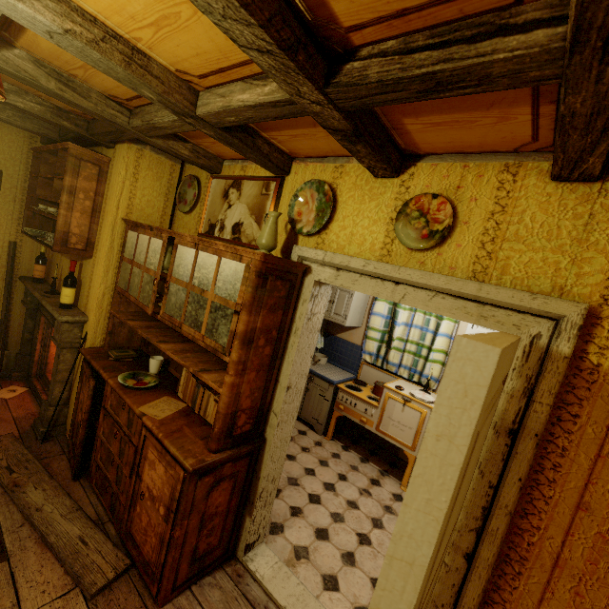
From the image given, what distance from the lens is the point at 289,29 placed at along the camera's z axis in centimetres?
93

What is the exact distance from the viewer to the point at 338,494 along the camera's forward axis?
3.18m

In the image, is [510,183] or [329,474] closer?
[510,183]

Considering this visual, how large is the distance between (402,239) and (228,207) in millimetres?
1591

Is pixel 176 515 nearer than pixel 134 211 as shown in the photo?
Yes

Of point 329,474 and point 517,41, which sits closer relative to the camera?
point 517,41

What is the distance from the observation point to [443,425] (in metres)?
0.55

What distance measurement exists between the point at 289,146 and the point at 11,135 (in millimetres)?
3531

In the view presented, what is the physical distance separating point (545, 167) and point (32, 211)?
4714 millimetres

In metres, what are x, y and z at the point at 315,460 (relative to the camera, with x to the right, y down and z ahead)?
(0.13, 1.87, 3.66)

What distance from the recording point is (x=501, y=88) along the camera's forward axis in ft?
2.87

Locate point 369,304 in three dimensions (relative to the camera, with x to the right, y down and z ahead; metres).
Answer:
(0.99, 0.01, 4.61)

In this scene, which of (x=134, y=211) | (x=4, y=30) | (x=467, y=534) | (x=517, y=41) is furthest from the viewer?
(x=134, y=211)

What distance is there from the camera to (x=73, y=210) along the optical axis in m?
2.71

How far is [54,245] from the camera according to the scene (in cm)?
268

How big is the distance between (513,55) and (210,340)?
1806 mm

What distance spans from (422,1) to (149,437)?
2433mm

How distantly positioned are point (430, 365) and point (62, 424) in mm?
4146

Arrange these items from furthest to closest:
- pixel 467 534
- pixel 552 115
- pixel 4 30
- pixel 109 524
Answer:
pixel 109 524, pixel 4 30, pixel 467 534, pixel 552 115

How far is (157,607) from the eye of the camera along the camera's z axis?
1.83 meters

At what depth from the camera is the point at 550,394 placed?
3.97 ft

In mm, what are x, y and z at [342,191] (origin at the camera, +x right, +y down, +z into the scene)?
(240, -720, 1945)

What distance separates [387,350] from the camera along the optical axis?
4281 mm
